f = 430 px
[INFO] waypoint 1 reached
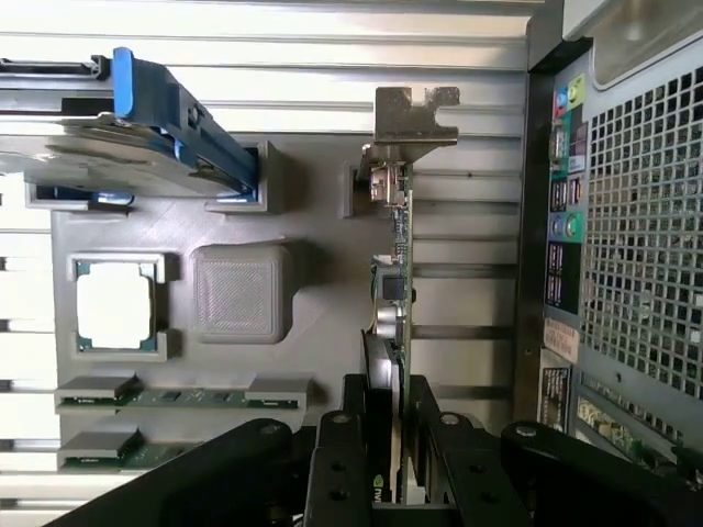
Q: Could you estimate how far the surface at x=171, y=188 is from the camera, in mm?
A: 222
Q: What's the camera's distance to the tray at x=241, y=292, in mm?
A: 124
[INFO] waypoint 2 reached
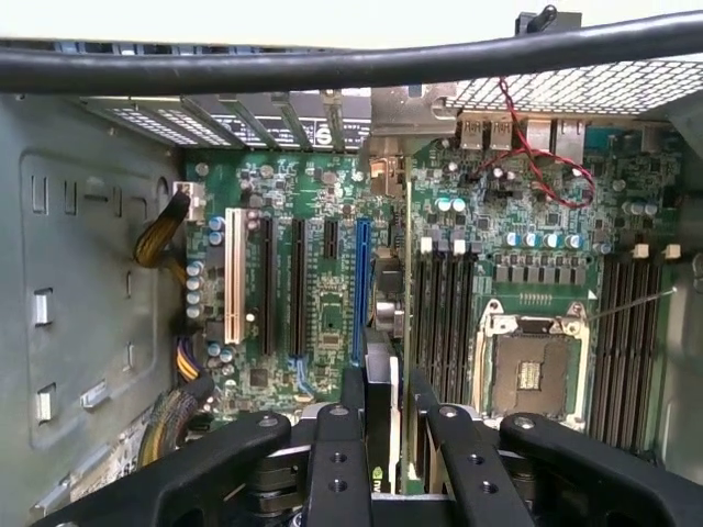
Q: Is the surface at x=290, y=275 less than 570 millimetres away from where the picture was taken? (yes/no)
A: yes
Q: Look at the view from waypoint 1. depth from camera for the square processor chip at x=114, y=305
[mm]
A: 253
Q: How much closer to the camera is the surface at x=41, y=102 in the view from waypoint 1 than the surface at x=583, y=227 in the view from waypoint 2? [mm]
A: 172
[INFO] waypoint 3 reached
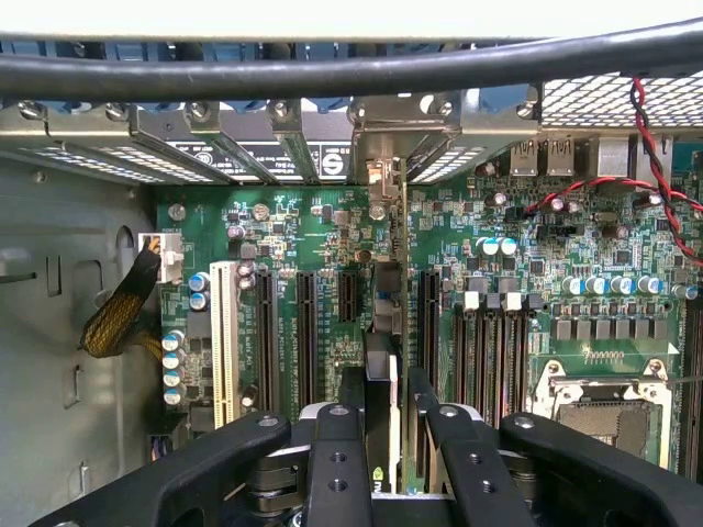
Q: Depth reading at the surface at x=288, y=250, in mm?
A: 220
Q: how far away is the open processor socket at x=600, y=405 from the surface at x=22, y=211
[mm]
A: 269
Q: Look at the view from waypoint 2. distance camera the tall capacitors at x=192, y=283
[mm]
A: 279
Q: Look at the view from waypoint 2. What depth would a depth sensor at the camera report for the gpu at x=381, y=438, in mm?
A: 135
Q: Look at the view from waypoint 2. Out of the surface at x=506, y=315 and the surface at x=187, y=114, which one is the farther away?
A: surface at x=506, y=315
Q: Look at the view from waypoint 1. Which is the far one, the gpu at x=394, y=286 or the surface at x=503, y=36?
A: surface at x=503, y=36
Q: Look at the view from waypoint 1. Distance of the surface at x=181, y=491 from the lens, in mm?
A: 80
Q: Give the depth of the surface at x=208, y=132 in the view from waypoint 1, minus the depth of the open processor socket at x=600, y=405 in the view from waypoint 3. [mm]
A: -78
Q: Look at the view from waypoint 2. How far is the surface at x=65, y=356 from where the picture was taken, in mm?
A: 179
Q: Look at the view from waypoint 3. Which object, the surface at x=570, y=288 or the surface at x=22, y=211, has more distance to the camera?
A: surface at x=570, y=288
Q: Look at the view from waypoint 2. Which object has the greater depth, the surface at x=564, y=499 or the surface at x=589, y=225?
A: surface at x=589, y=225
